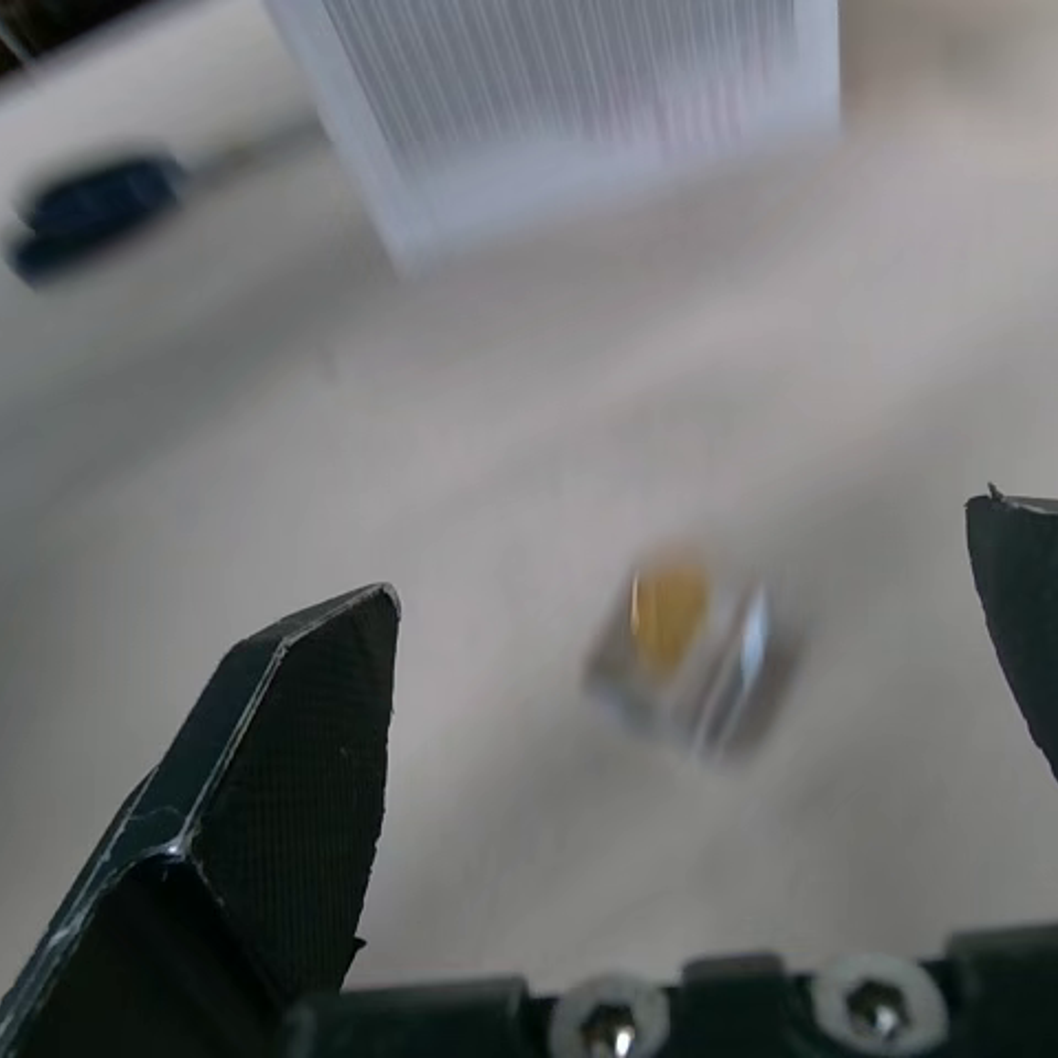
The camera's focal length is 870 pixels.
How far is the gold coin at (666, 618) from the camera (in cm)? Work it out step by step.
Physical size ≈ 1.6 cm
Edges: (631, 618), (706, 618)
Size in the image = 706 - 631 = 75 px
Depth = focal length * physical size / size in the image = 870 * 1.6 / 75 = 18.6 cm
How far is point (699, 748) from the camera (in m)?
0.168
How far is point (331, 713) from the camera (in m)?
0.083
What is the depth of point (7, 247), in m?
0.319
